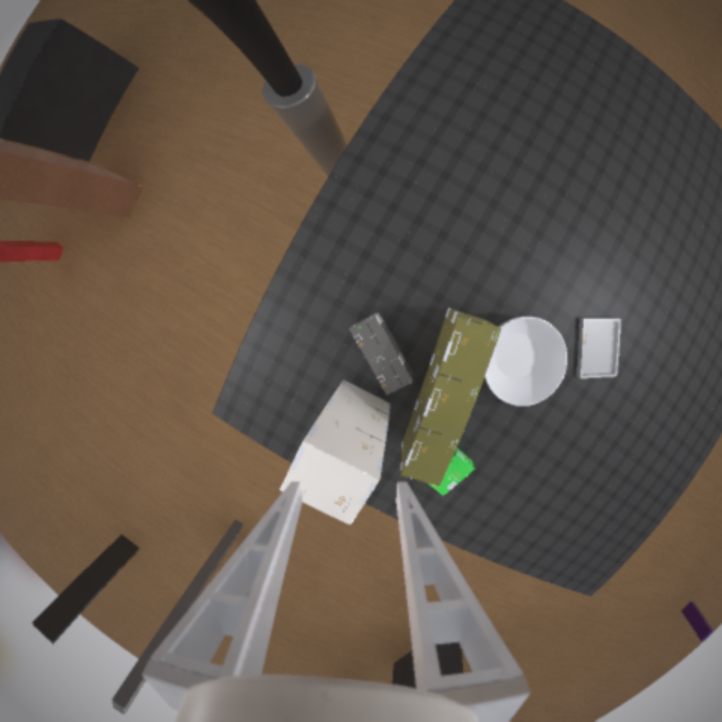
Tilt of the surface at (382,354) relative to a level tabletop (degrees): 0
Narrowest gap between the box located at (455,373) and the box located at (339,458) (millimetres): 38
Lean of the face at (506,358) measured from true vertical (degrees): 90
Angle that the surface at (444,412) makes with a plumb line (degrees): 90
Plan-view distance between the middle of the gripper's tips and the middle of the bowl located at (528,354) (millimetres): 196
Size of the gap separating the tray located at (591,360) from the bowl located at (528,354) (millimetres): 49
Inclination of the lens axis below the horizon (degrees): 76
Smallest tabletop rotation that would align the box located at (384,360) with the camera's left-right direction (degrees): 60
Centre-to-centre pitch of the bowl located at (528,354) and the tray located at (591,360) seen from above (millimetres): 144
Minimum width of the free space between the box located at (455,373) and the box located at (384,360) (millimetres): 20
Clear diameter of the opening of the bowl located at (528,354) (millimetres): 125
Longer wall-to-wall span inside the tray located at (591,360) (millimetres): 87
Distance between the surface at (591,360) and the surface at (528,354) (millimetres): 115
